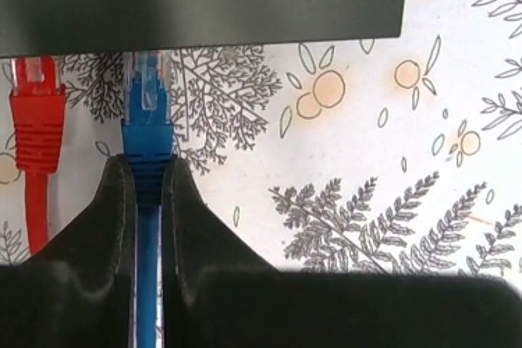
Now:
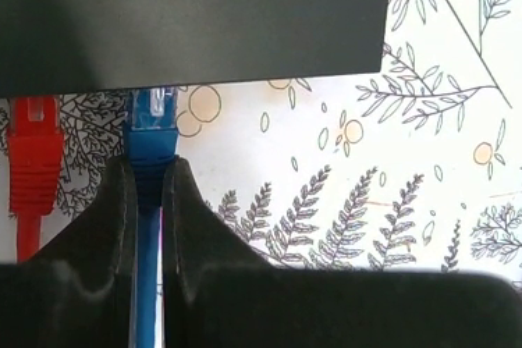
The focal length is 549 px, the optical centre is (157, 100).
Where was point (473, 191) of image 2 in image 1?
out of view
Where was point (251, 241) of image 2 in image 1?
[345, 232]
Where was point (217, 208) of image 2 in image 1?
[320, 193]
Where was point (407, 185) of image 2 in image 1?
[514, 208]
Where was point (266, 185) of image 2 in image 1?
[372, 180]
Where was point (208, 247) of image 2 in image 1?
on the gripper
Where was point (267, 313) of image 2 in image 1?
on the gripper
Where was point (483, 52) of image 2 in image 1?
out of view
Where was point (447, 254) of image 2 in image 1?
out of view
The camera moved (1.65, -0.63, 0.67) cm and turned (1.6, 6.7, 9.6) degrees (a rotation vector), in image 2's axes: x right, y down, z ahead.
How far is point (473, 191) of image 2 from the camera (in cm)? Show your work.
Match in image 1: out of view, so can't triangulate
Estimated depth ≈ 19.4 cm
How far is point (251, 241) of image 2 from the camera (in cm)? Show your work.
Match in image 1: (345, 232)
Lens distortion: small
Corrected for the turn = (345, 232) rotated by (-1.6, -6.7, -9.6) degrees = (297, 216)
Disparity in x = 297 − 251 = 46 px
Pixels from centre = 297 − 157 = 140 px
Depth = (focal length × move right − pixels from centre × move ahead) / disparity = (549 × 1.65 − 140 × 0.67) / 46 = (905.85 − 93.8) / 46 = 812.05 / 46 = 17.7 cm
